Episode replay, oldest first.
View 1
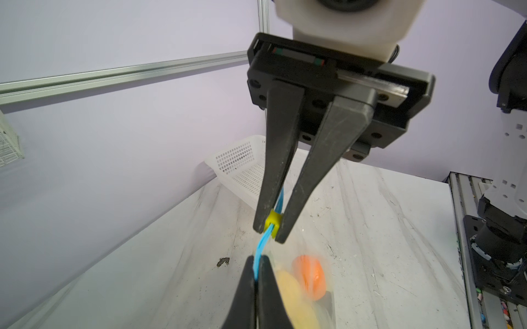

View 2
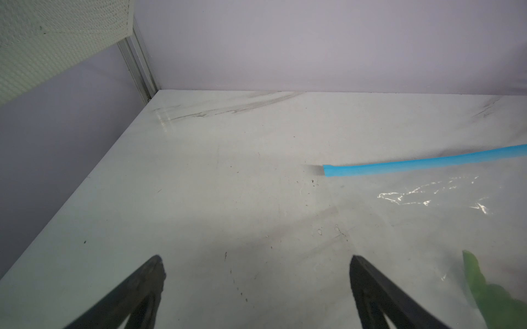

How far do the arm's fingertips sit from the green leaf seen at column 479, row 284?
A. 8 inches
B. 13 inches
A

